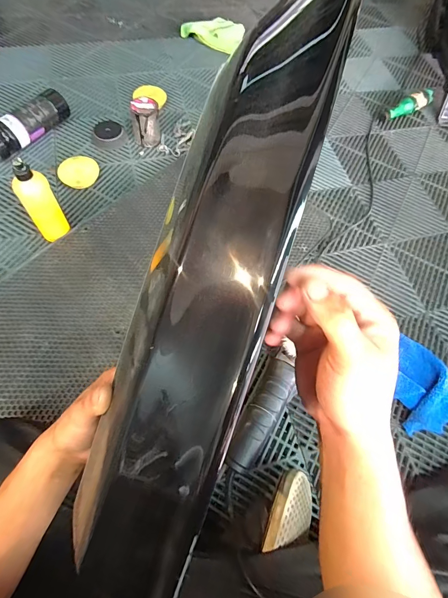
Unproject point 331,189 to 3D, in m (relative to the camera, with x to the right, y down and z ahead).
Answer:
(0.297, -0.305, 0.898)

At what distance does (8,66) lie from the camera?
39.22 inches

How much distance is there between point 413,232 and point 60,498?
92.6 centimetres

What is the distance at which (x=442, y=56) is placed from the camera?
1.111m

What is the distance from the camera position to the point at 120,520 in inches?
8.95

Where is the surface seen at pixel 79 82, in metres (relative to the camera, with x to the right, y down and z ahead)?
(-0.461, -0.691, 0.993)

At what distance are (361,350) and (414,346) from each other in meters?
0.573

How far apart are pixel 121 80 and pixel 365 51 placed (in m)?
0.894

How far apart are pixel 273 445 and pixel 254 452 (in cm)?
6.7

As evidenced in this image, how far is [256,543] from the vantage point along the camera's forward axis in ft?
1.639

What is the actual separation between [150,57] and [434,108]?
969 mm

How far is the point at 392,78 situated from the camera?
1142 mm

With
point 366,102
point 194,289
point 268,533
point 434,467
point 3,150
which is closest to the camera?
point 194,289

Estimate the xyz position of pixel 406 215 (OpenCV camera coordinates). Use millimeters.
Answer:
(490, -228, 887)

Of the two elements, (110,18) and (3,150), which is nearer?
(3,150)

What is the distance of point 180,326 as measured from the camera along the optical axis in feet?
0.714

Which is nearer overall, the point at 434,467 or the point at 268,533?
the point at 268,533

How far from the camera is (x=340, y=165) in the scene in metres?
0.943

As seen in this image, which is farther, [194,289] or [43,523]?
[43,523]

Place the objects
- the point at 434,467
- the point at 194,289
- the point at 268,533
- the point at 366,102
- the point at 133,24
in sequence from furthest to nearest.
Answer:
1. the point at 133,24
2. the point at 366,102
3. the point at 434,467
4. the point at 268,533
5. the point at 194,289

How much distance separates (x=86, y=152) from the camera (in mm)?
879

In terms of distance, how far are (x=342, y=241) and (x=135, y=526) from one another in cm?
77.0

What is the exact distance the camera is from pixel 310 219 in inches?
32.23
